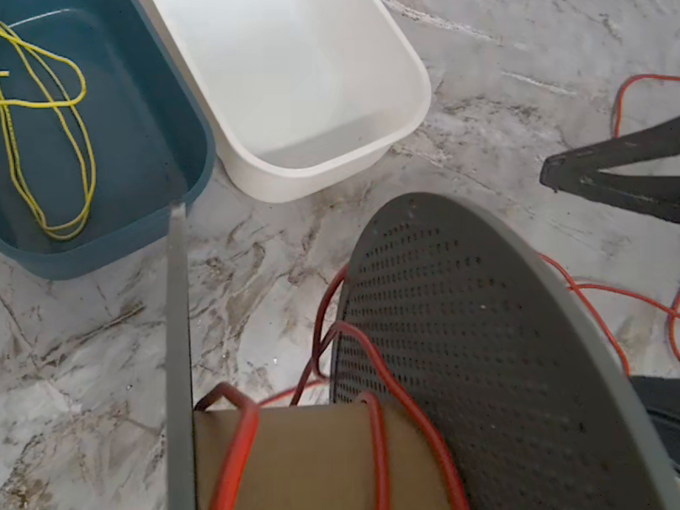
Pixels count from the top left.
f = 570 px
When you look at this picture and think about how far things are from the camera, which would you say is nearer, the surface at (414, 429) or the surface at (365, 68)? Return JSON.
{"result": "surface at (414, 429)"}
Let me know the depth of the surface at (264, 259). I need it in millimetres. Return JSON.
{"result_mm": 424}
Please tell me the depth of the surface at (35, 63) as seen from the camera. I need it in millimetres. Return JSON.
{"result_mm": 417}
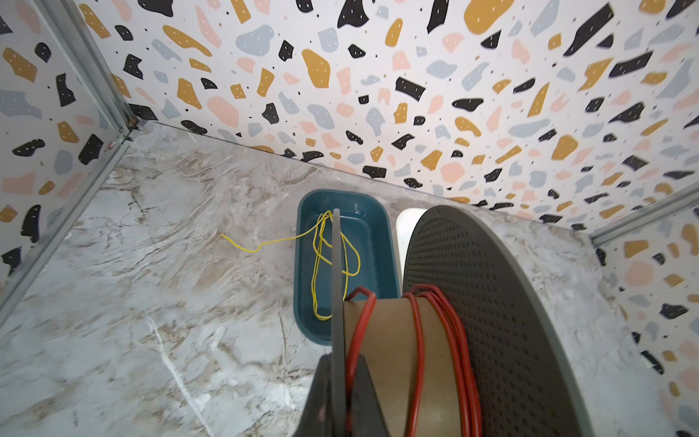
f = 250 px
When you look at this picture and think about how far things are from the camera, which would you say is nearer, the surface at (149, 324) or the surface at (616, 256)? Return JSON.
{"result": "surface at (149, 324)"}
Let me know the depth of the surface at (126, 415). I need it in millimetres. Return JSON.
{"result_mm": 286}
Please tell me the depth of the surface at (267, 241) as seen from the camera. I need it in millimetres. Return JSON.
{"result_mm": 441}
